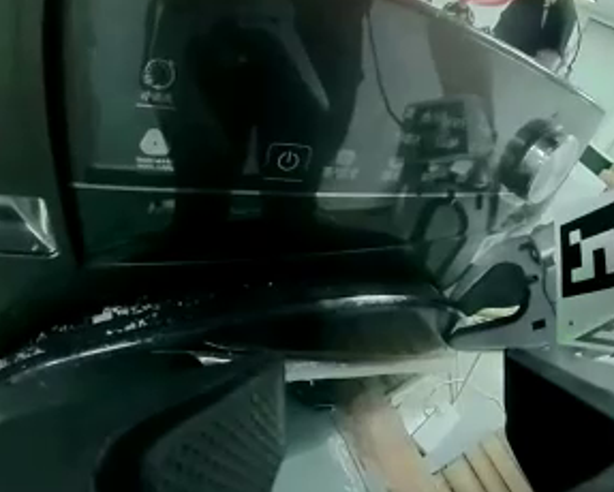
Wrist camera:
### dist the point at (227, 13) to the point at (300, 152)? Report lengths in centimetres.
6.1cm

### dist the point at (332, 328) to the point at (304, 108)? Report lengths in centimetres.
12.5cm

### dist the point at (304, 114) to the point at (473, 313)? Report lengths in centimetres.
25.1cm

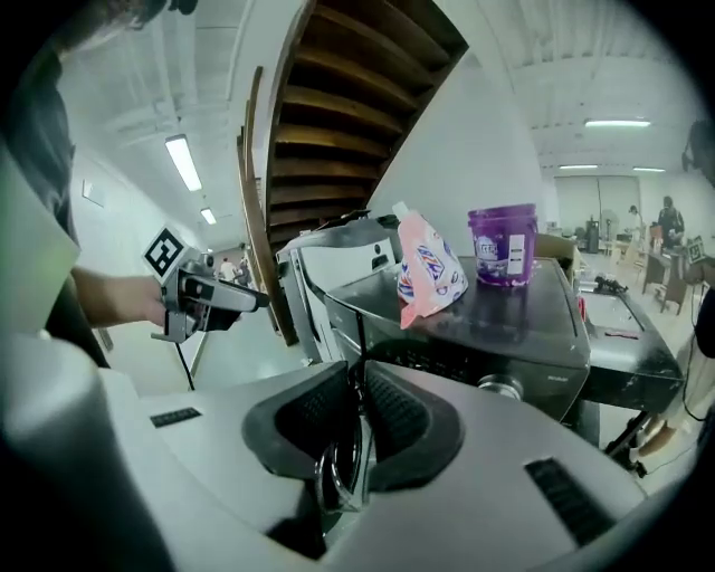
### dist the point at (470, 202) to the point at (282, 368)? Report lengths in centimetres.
217.6cm

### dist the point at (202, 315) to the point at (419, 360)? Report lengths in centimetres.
34.5cm

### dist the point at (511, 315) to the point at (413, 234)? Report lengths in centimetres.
19.8cm

